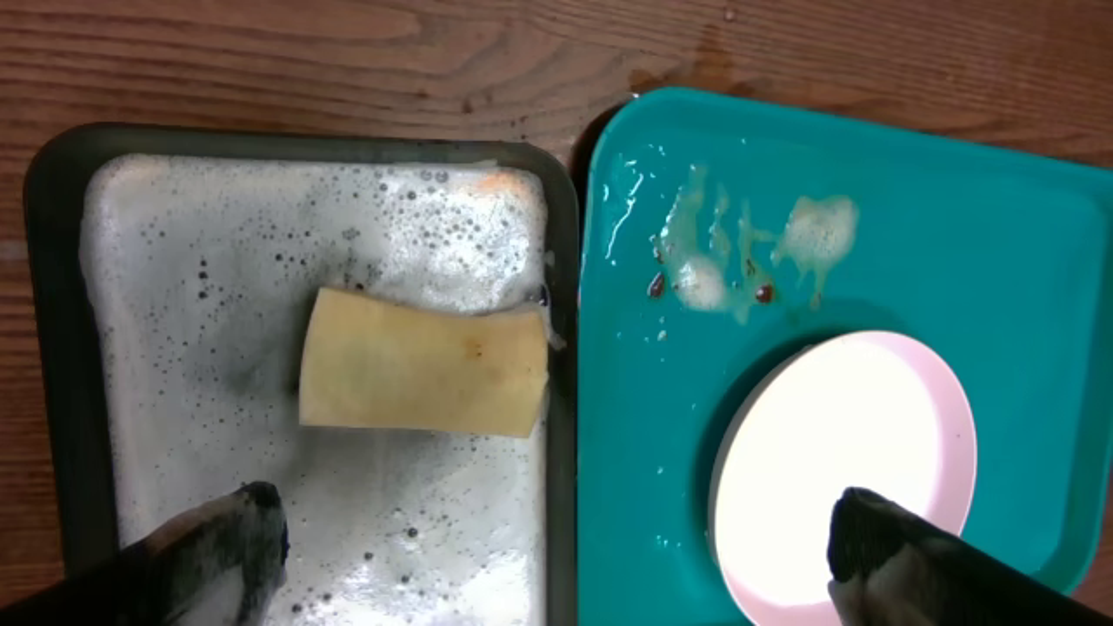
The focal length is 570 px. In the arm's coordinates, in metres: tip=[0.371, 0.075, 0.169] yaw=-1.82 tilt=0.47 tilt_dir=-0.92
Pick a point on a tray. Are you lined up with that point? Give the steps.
Tray: at (971, 272)
Spot straight below the gripper: (451, 366)
Gap right in the image ≈ 0.330 m
Gap up in the image ≈ 0.039 m
Image right, in the arm's axes = (cos(yaw), sin(yaw)) = (cos(-1.82), sin(-1.82)) = (-0.247, -0.969)
Image up, in the arm's axes = (-sin(yaw), cos(yaw)) = (0.969, -0.247)
Move = gap right × image right + gap up × image up = 0.330 × (-0.247, -0.969) + 0.039 × (0.969, -0.247) = (-0.044, -0.329) m
New position = tip + move = (0.371, 0.075) + (-0.044, -0.329) = (0.327, -0.254) m
Distance to move = √((-0.044)² + (-0.329)²) = 0.332 m
Lined up (within 0.02 m)? 0.332 ≥ 0.02, so no
